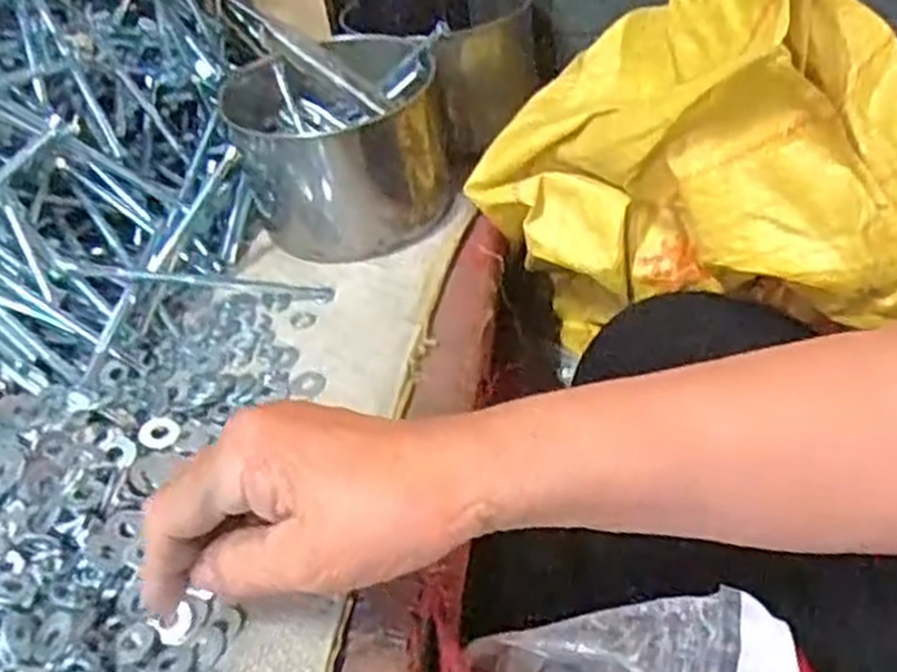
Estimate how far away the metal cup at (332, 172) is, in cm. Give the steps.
Edge pixels: (326, 40), (379, 256)
True size ≈ 14.8 cm
Size in the image = √((379 − 326)² + (256 − 40)²) = 222 px
Focal length ≈ 880 px
Distance = focal length × true size / size in the image = 880 × 14.8 / 222 = 58.7 cm
